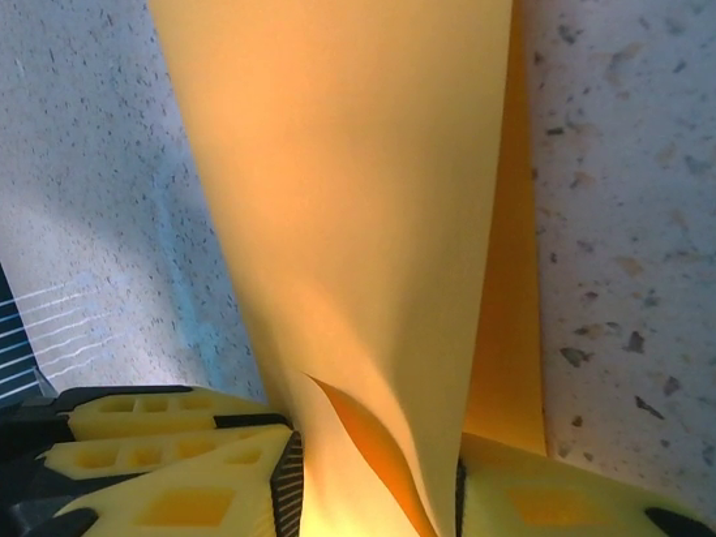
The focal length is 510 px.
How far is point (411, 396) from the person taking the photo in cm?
10.6

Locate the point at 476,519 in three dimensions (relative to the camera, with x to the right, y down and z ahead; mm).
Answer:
(14, 30, 62)

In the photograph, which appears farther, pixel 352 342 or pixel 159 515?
pixel 352 342

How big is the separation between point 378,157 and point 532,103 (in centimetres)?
3.1

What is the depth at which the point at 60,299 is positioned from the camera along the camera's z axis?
368 millimetres

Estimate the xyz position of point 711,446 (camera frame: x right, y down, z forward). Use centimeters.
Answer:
(4.8, 2.4, 6.8)

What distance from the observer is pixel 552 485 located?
0.227ft

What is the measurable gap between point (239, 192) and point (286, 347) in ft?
0.14

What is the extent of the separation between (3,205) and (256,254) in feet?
1.28

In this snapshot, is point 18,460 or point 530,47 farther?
point 18,460

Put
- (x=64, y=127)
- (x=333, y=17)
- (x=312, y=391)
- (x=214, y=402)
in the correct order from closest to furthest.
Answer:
1. (x=333, y=17)
2. (x=312, y=391)
3. (x=214, y=402)
4. (x=64, y=127)

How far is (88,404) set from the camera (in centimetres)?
15.1

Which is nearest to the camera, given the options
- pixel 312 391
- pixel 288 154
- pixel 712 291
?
pixel 712 291

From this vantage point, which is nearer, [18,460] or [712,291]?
[712,291]

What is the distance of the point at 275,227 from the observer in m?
0.13

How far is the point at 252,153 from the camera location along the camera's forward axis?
12.4 centimetres

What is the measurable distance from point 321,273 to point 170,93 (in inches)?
2.97

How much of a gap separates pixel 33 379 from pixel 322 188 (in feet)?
2.23

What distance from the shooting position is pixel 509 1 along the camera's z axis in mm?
68

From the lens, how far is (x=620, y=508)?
0.203 ft

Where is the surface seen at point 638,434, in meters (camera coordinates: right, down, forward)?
(0.042, 0.025, 0.076)

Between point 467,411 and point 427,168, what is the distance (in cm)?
4.7

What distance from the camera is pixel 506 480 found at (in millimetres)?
70
